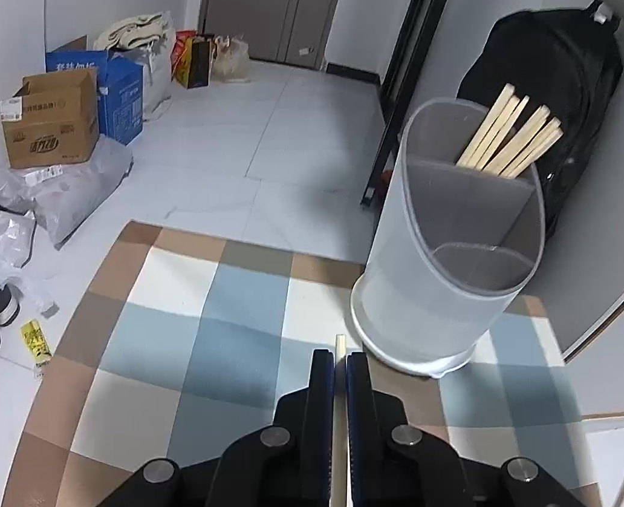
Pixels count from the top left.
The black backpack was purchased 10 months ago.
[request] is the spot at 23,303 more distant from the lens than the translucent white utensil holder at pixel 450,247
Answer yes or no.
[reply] Yes.
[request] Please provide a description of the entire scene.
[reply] A black gripper holds a light wooden stick above a table covered with a brown, blue and white checked cloth. A translucent divided container with several similar sticks stands on the cloth, and a black backpack is behind it. Boxes and plastic bags lie on the pale tiled floor in the background.
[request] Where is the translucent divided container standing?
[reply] On the checked tablecloth
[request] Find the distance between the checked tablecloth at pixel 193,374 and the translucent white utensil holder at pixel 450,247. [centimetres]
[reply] About 18.7 cm.
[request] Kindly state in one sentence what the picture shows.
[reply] The picture shows a black gripper grasping a wooden stick over a checked tablecloth, near a translucent container holding more sticks.
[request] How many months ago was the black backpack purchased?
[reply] The black backpack was purchased 10 months ago.
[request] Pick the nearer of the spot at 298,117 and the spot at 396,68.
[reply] The spot at 298,117.
